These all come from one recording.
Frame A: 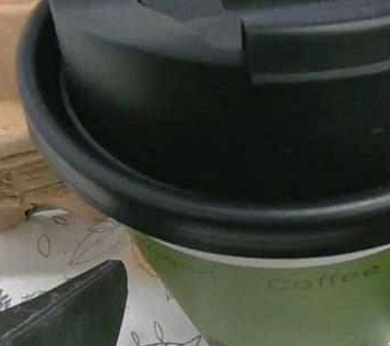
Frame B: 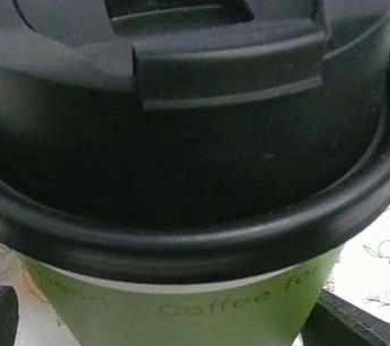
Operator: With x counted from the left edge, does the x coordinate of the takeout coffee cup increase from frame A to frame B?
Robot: No
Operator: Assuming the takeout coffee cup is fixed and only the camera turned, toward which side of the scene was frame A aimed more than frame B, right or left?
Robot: Left
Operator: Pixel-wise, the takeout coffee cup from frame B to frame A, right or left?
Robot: Right
